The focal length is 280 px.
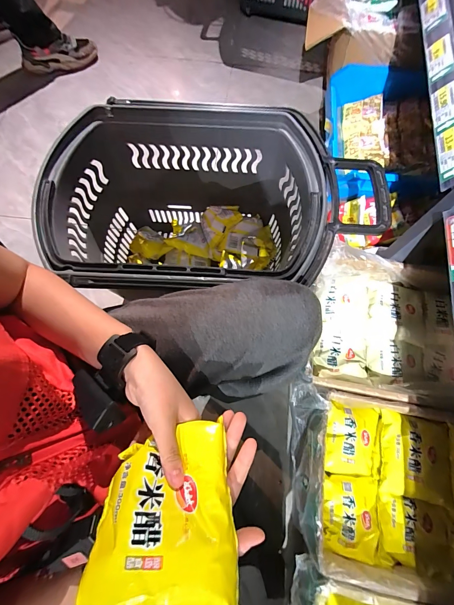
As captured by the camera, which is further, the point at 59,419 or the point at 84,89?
the point at 84,89

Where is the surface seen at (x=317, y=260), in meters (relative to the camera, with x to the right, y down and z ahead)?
(0.144, -0.067, 0.452)

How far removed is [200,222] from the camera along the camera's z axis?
2.636 ft

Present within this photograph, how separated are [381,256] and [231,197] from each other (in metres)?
0.380

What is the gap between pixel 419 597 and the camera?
0.411 meters

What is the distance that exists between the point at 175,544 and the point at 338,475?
40.9 centimetres

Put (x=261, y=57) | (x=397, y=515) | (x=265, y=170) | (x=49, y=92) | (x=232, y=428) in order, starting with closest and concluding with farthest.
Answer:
(x=232, y=428) < (x=397, y=515) < (x=265, y=170) < (x=49, y=92) < (x=261, y=57)

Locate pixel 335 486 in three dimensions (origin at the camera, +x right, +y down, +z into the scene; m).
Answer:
(0.194, 0.329, 0.505)

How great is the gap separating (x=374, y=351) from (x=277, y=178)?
1.414 ft

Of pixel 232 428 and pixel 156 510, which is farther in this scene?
pixel 232 428

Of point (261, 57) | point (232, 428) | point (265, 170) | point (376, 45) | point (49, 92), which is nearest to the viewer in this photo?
point (232, 428)

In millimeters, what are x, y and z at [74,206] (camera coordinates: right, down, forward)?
(-298, -189, 554)

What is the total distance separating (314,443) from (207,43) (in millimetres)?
1504

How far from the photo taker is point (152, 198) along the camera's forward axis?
2.409 feet

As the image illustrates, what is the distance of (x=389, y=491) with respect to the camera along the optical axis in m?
0.493

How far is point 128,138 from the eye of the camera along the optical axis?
57.7 centimetres

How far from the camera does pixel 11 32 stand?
1.001 m

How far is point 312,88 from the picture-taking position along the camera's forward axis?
1.094 meters

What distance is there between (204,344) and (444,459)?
50.7 cm

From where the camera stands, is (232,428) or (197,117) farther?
(197,117)

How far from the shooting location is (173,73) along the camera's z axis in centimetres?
110.0

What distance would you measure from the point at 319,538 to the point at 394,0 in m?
1.258

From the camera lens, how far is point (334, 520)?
48.9 cm
